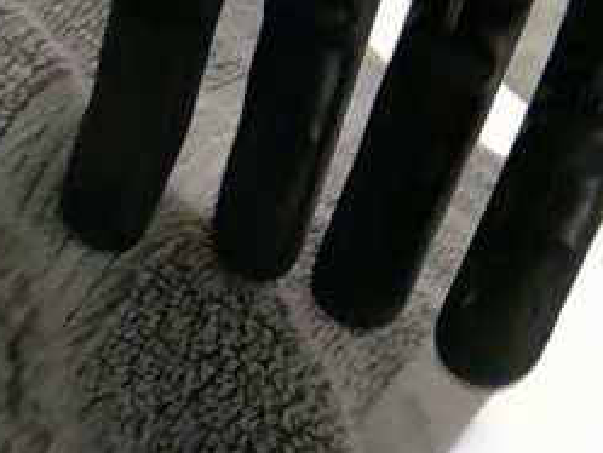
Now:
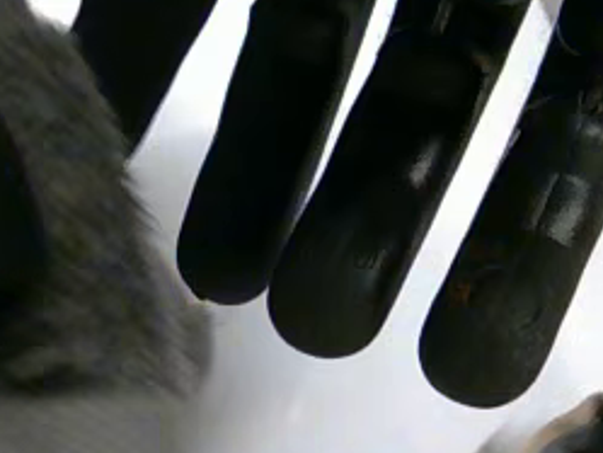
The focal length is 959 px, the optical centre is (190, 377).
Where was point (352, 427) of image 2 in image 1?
out of view
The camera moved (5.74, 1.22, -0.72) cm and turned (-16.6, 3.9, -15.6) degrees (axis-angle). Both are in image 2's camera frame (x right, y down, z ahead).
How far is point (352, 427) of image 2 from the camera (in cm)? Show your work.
In image 1: out of view, so can't triangulate
Estimated depth ≈ 24.8 cm
